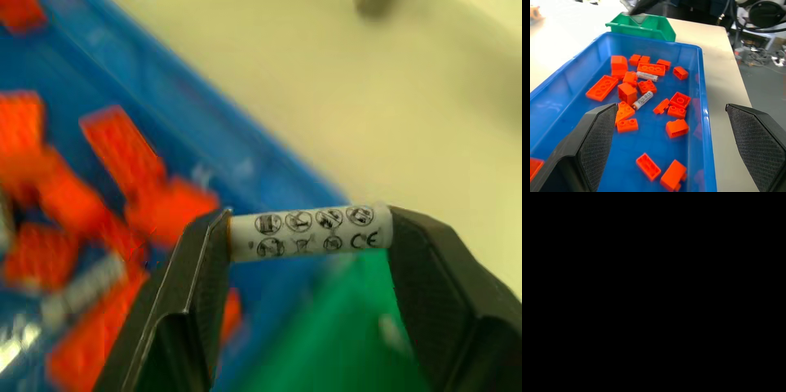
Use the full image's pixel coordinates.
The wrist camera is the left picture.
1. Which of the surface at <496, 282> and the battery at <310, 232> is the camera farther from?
The battery at <310, 232>.
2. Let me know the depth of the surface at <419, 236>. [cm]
7.3 centimetres.
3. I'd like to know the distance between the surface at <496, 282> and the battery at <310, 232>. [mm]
42 millimetres.
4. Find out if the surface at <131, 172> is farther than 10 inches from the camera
No.
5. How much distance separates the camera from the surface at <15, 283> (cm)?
16.5 centimetres.
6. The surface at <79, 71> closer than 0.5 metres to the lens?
Yes.
